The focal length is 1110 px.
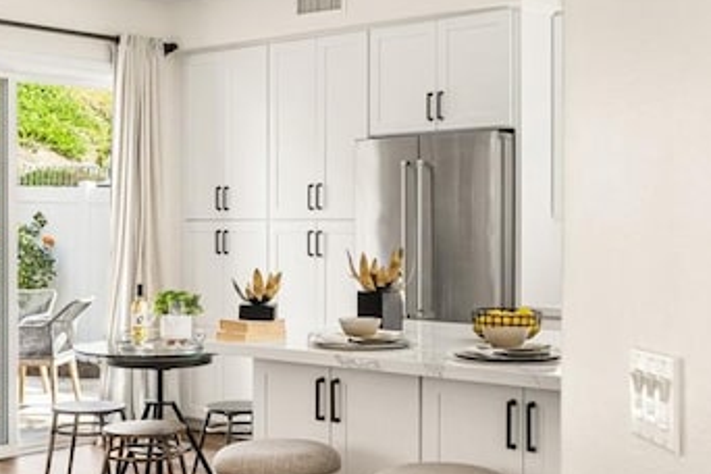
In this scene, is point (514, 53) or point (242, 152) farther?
point (242, 152)

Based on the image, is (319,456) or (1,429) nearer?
(319,456)

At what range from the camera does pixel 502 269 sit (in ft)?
18.6

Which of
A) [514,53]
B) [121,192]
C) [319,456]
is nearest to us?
[319,456]

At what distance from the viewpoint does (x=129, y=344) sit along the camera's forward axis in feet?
16.6

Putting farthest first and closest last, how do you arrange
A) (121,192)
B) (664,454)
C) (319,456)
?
(121,192) > (319,456) > (664,454)

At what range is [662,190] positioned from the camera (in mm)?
1442

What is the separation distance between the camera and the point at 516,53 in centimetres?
567

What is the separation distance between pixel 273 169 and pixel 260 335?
2.83 m

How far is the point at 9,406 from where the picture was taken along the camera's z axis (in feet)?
20.6

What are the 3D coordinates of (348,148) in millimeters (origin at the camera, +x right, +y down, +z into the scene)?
(-43, -507, 6341)

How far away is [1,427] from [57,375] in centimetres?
49

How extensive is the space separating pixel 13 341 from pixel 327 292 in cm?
184

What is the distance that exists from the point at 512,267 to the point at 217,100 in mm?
2380

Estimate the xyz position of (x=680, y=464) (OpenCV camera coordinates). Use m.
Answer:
(0.40, 0.28, 1.38)

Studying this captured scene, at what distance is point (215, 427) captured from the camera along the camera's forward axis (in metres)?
6.25

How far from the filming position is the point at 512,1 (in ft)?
18.6

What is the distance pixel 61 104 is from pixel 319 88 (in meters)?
1.63

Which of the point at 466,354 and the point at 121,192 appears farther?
the point at 121,192

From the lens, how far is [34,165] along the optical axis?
657 centimetres

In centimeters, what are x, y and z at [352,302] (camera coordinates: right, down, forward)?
(-2, 37, 632)

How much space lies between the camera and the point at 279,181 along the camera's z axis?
21.9ft

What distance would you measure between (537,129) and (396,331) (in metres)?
2.19
